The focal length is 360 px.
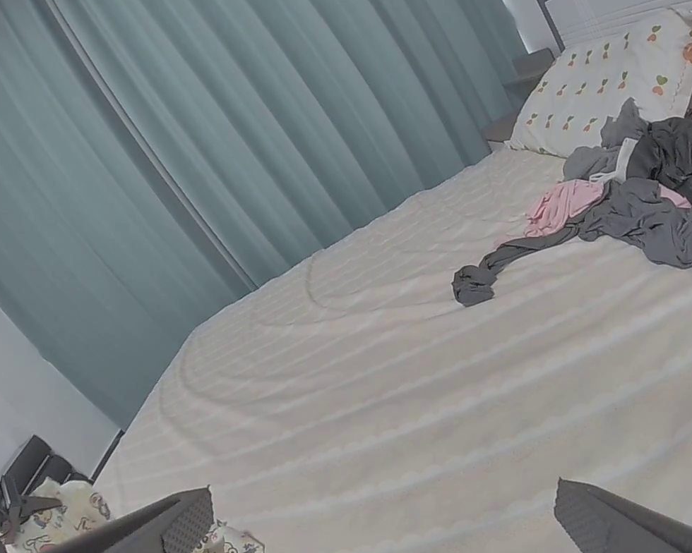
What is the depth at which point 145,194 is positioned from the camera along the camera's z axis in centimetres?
168.6

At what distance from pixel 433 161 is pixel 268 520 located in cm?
152.7

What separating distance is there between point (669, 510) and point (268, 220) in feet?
5.633

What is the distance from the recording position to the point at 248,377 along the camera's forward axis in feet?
2.896

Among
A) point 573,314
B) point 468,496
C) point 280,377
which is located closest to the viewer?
point 468,496

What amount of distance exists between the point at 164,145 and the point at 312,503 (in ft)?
5.536

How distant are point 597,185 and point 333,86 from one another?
4.097ft

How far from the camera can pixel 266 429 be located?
2.107 feet

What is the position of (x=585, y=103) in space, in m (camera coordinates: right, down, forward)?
(0.595, -0.453, 0.773)

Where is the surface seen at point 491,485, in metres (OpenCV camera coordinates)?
(0.145, 0.209, 0.313)

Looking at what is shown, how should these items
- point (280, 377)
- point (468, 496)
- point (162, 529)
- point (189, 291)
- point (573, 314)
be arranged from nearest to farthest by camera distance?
point (162, 529), point (468, 496), point (573, 314), point (280, 377), point (189, 291)

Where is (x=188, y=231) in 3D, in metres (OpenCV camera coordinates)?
(-0.782, -0.228, 1.752)

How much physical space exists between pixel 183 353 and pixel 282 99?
116.2cm

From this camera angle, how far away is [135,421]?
114.4cm

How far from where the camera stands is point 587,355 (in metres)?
0.369

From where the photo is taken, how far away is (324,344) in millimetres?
793

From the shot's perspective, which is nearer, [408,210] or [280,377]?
[280,377]

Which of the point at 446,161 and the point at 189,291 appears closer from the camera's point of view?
the point at 446,161

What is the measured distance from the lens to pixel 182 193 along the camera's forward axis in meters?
1.677

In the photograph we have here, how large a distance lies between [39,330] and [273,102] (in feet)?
6.858

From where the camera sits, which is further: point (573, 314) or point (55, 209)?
point (55, 209)

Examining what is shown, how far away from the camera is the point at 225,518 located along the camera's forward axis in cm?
48.9

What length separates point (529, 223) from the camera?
0.633m
